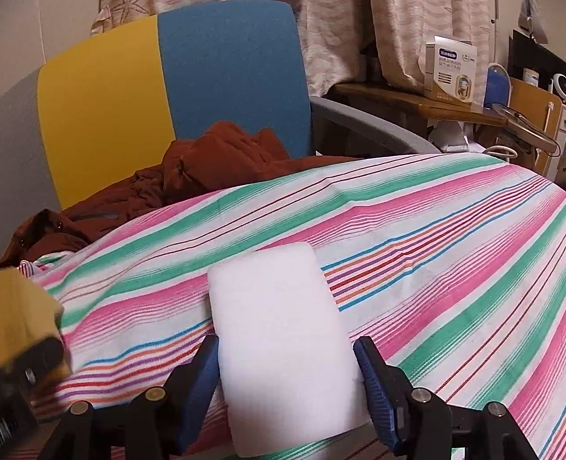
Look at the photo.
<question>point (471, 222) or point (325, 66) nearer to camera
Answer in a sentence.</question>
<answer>Point (471, 222) is the nearer one.</answer>
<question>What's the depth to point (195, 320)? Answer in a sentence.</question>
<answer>It's about 14.3 centimeters away.</answer>
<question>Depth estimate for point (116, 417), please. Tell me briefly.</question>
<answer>Close to 5.8 centimeters.</answer>
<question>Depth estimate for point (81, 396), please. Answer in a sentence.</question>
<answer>I'd say 10.0 centimeters.</answer>
